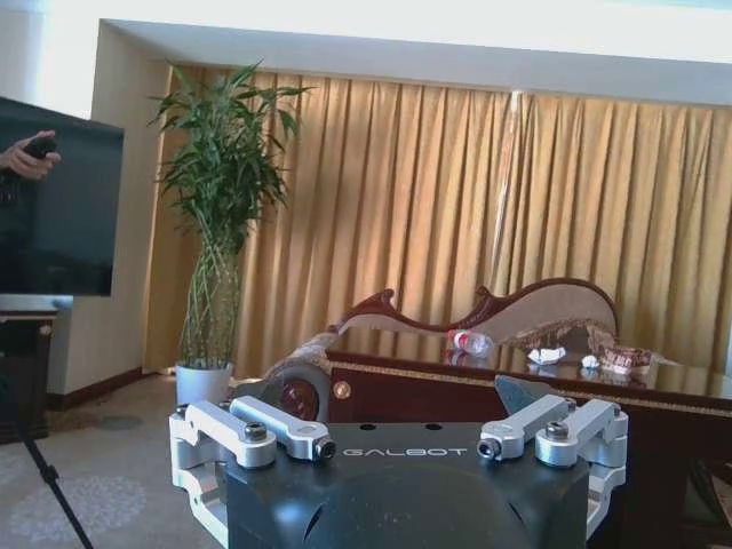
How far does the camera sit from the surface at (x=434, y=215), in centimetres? 326 cm
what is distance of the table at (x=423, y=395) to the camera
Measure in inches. 44 in
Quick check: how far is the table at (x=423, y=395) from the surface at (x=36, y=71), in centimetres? 291 cm
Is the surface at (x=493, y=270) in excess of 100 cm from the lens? yep
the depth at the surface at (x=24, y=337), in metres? 2.14 m
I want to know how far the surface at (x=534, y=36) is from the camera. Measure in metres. 2.37 m
